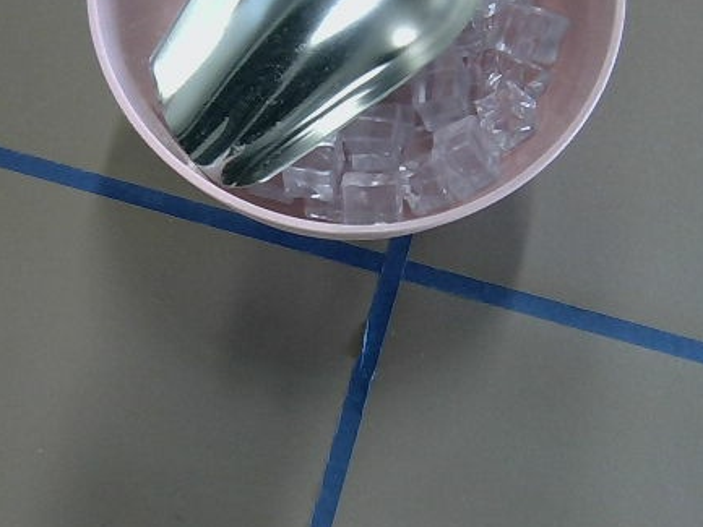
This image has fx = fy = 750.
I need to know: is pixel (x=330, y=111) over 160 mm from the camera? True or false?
True.
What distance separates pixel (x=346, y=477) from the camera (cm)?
Approx. 34.2 cm.
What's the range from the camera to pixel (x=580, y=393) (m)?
Approx. 0.355 m.
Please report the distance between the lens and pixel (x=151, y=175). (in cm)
Approx. 36.6 cm.
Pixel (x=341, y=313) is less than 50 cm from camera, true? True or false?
True.
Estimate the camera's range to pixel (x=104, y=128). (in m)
Approx. 0.369 m.
